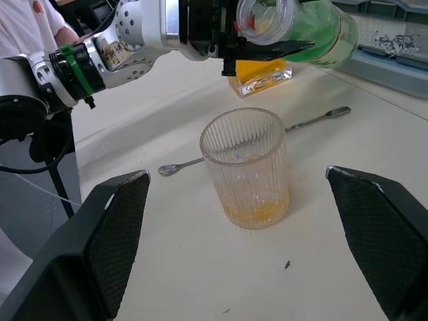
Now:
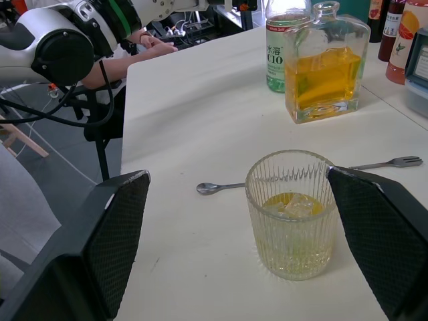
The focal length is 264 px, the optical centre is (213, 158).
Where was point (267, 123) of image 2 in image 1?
[214, 102]
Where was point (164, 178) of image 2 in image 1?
[124, 170]
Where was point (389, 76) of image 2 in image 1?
hidden
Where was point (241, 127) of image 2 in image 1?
[191, 110]
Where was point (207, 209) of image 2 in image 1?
[171, 188]
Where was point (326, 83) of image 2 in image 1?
hidden
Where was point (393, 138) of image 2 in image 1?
[325, 95]
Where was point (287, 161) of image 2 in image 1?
[234, 121]
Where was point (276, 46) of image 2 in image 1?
hidden
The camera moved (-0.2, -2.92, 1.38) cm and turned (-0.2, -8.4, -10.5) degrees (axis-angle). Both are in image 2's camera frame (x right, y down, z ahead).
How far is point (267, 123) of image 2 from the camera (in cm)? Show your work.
Match in image 1: (214, 102)
Lens distortion: small
With the camera's turn undone = (214, 102) rotated by (0.2, 8.4, 10.5) degrees = (263, 105)
Parallax in y = 105 - 123 = -18 px
Pixels from centre = 105 - 158 = -53 px
Depth = (focal length * move down - pixels from centre * move ahead) / parallax = (264 * (-2.92) - (-53) * 1.38) / (-18) = (-770.88 - (-73.14)) / (-18) = -697.74 / (-18) = 38.8 cm
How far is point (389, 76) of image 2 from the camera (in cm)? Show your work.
Match in image 1: hidden, so can't triangulate
Depth: about 40.2 cm
